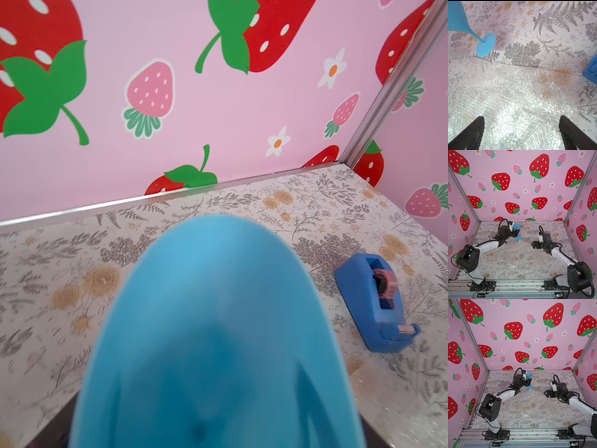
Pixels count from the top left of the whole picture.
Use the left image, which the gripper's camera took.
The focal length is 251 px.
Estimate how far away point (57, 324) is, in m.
0.263
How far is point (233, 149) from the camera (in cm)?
45.8
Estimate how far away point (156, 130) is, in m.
0.362
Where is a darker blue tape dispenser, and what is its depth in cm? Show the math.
Location: (377, 302)
Edge pixels: (351, 315), (399, 292)
Size in the image = sqrt((399 - 351)^2 + (315 - 292)^2) = 53 px
True size: about 6.5 cm
Distance from the camera = focal length * true size / size in the image = 251 * 6.5 / 53 = 30.8 cm
